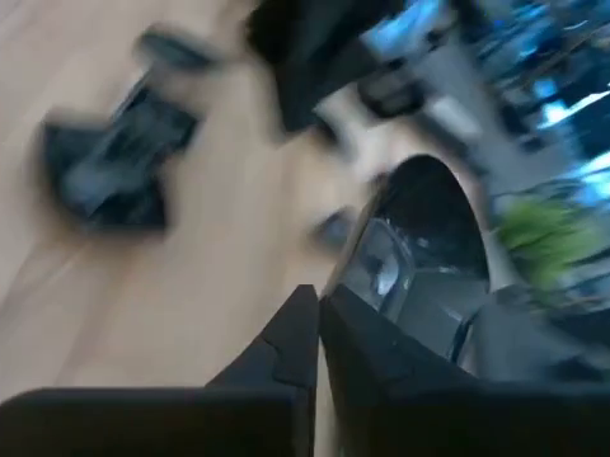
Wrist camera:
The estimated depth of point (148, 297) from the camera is 28 centimetres.
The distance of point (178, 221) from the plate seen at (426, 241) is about 22 centimetres.
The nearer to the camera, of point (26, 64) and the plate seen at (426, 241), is the plate seen at (426, 241).
